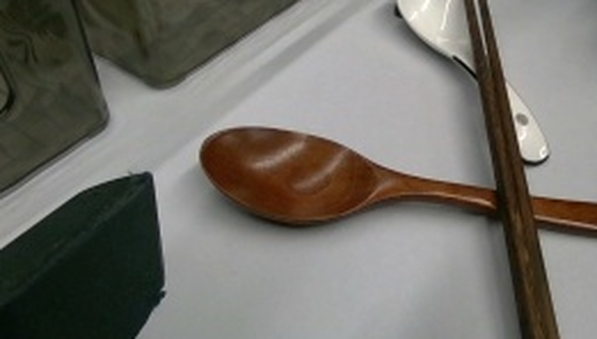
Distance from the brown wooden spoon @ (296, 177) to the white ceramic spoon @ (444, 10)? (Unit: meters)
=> About 0.143 meters.
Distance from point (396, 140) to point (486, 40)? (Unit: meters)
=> About 0.077 meters.
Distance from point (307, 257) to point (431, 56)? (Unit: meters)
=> About 0.139 meters.
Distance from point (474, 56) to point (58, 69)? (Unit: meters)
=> About 0.179 meters.
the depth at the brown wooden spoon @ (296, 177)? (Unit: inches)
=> About 7.4 inches.
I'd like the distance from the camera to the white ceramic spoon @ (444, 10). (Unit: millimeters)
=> About 264 millimeters.
